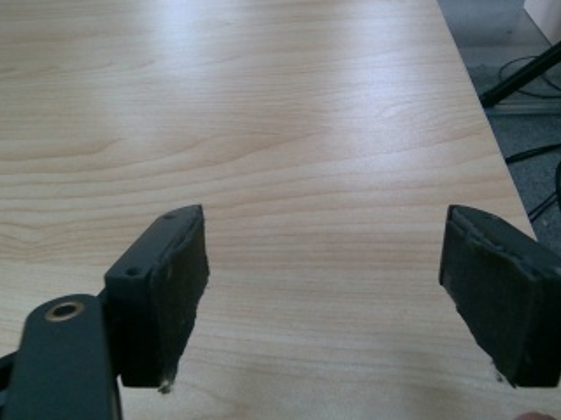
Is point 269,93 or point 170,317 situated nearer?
point 170,317

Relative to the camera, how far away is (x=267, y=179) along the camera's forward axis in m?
0.180

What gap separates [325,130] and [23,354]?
0.556 feet

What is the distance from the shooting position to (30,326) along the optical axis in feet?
0.208

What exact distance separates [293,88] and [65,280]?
0.162 meters

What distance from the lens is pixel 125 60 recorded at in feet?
0.958

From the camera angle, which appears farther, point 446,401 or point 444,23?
point 444,23

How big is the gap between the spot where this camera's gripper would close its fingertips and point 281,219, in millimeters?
51

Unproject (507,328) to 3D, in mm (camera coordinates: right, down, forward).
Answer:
(44, 23, 71)

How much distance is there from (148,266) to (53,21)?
0.411 m

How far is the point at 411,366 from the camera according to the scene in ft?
0.377

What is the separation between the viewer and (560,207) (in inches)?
39.39

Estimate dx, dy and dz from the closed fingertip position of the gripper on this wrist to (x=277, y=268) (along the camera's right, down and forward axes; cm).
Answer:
(-1.4, 1.6, 3.3)

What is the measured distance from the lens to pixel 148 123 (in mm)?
226

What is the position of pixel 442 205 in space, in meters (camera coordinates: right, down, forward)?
(0.068, -0.002, 0.156)

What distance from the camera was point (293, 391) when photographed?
0.114m

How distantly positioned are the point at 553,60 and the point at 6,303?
4.812ft

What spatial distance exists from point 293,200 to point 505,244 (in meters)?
0.102

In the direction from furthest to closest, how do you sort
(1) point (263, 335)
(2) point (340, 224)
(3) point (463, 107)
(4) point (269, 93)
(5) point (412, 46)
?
(5) point (412, 46) → (4) point (269, 93) → (3) point (463, 107) → (2) point (340, 224) → (1) point (263, 335)

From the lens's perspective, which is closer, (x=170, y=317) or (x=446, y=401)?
(x=170, y=317)

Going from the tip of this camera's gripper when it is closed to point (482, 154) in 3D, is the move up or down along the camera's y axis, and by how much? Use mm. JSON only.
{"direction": "up", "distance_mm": 33}

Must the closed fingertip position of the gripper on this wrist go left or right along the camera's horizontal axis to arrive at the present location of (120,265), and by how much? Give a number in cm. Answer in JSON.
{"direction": "left", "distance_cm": 4.3}

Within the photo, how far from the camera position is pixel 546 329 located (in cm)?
6.5

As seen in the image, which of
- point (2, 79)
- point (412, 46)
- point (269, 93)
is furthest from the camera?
point (2, 79)

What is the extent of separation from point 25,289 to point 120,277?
113 millimetres

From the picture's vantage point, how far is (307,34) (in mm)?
288

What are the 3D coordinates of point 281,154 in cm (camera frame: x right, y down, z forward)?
(0.1, -2.8, 19.2)
